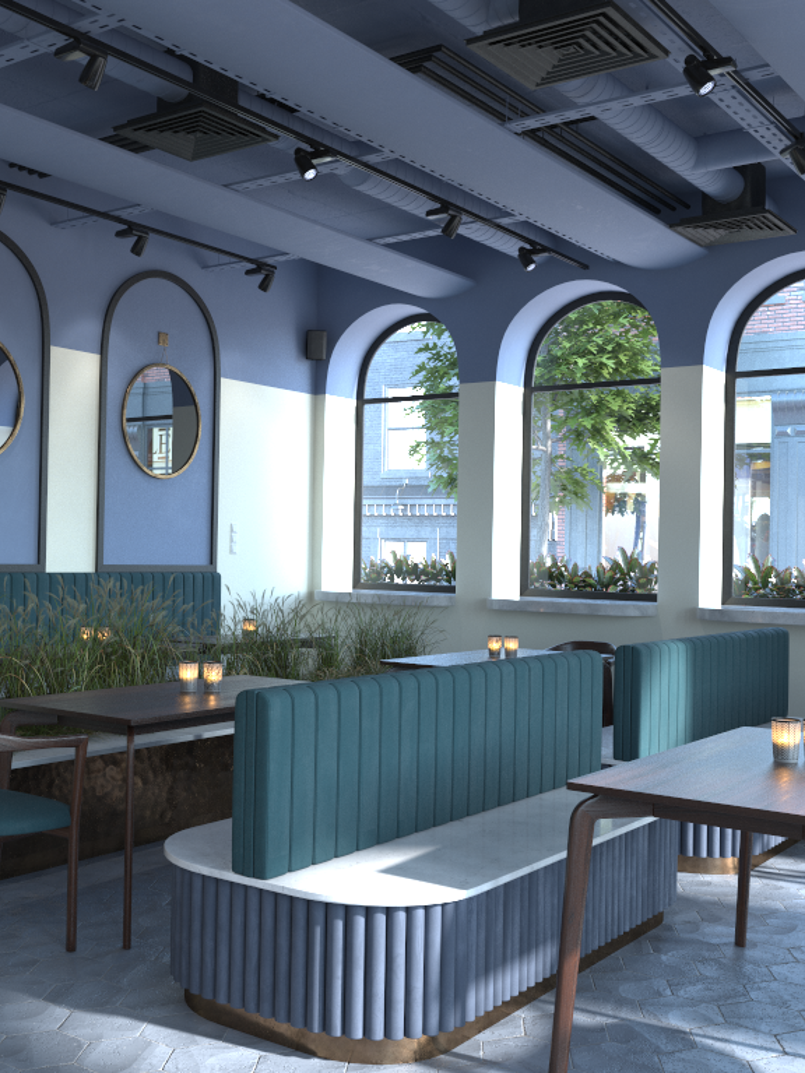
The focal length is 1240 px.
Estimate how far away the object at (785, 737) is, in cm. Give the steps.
Edge pixels: (785, 717), (785, 764)
Real size ≈ 13.4 cm
Apparent size = 764 − 717 = 47 px
Distance = focal length × real size ÷ apparent size = 1240 × 13.4 ÷ 47 = 353.5 cm
